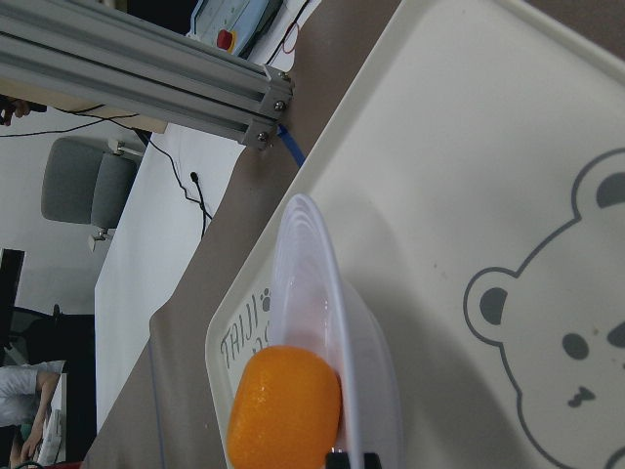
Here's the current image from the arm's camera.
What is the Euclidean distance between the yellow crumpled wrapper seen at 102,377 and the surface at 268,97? Yellow crumpled wrapper not visible
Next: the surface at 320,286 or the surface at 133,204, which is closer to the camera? The surface at 320,286
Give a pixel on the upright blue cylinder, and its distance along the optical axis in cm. Not in this picture
